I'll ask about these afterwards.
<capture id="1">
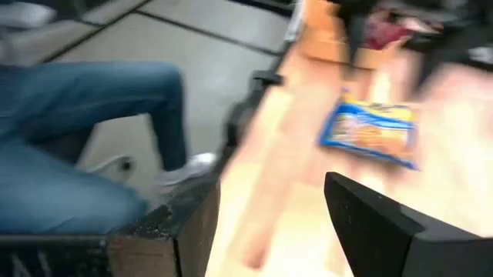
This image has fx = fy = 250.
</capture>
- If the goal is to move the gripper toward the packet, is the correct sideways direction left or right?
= right
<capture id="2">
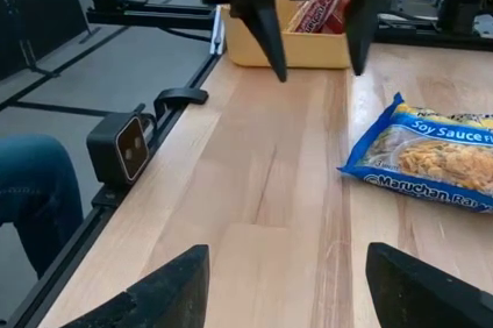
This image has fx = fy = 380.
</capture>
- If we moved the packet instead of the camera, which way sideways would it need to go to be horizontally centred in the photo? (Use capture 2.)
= left
